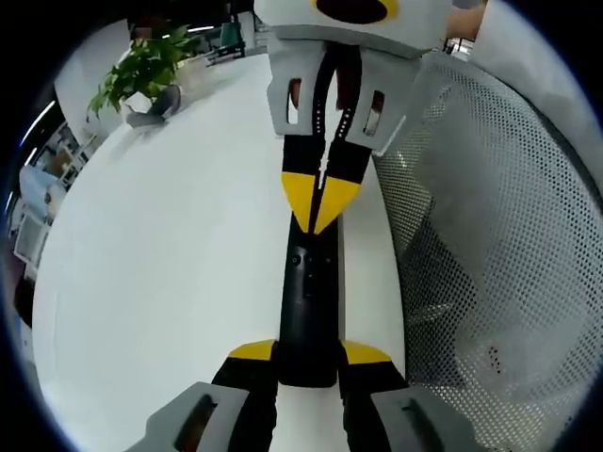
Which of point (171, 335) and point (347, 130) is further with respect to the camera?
point (171, 335)

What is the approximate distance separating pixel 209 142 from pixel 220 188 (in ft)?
0.400

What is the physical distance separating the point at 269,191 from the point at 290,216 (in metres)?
0.040

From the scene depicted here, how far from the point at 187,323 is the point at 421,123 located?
320 mm

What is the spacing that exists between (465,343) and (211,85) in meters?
0.815

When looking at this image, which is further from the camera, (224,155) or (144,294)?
(224,155)

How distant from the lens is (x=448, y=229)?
0.147 meters

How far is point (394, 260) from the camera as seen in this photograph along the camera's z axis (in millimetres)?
159

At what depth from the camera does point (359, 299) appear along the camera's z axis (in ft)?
0.477

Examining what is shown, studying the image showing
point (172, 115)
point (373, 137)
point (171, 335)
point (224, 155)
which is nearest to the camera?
point (373, 137)

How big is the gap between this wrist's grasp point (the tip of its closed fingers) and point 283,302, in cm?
2.6

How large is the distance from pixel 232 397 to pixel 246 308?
0.096m

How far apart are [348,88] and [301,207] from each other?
8.5 cm

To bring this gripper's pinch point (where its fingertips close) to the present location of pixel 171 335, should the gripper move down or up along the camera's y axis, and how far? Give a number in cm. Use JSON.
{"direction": "down", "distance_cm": 3.4}

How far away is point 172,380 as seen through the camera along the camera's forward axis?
10.9 centimetres

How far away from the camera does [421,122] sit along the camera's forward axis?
180 millimetres

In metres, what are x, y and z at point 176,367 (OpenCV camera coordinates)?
(-0.117, 0.109, 0.116)

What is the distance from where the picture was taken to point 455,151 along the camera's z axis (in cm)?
14.2

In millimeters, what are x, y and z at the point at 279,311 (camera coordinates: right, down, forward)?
(-25, 53, 144)

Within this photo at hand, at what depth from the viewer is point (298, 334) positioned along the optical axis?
0.415 feet

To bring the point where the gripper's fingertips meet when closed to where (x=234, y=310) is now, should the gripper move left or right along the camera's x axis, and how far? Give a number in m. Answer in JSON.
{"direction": "left", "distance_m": 0.059}

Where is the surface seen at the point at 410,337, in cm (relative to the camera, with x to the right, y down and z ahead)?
(8.4, 8.2, 14.1)

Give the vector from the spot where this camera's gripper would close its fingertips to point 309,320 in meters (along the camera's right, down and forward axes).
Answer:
(0.001, 0.005, 0.007)

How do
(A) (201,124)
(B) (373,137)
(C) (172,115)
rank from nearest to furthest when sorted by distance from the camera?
(B) (373,137) → (A) (201,124) → (C) (172,115)

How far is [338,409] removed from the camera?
10.6cm

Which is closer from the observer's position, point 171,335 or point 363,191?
point 171,335

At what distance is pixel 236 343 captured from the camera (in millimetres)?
131
